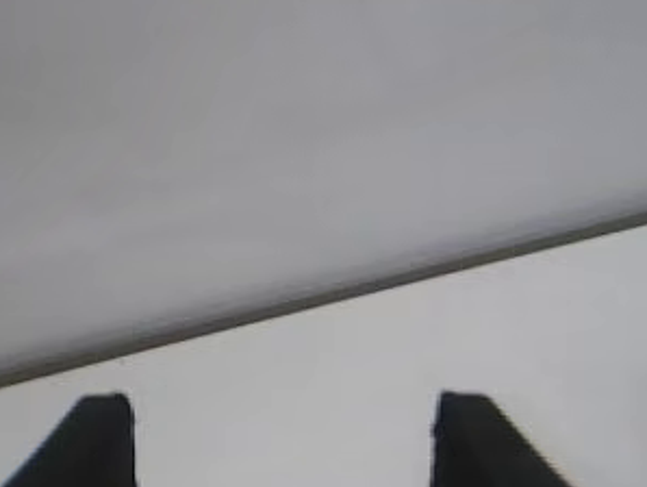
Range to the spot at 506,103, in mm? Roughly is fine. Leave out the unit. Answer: 270
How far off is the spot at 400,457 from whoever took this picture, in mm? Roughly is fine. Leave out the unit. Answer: 293
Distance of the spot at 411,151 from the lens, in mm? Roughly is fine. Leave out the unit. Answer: 278
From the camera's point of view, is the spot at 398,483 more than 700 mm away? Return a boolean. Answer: False
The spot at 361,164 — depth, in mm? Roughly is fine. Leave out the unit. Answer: 277
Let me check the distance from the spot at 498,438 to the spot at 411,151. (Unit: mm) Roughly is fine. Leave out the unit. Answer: 174
